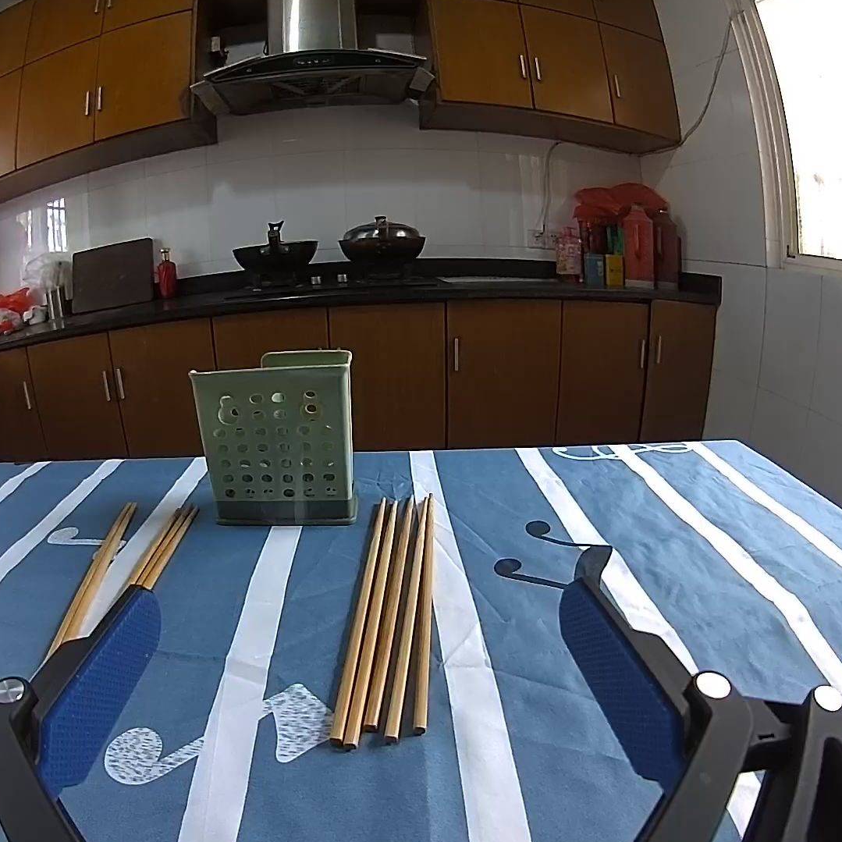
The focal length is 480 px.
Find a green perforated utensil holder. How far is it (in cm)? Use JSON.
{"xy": [277, 428], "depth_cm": 39.9}
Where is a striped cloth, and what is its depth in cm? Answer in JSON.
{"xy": [472, 836], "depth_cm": 15.9}
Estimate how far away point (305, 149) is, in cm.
179.7
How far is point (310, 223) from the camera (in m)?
1.914
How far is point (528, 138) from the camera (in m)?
1.791
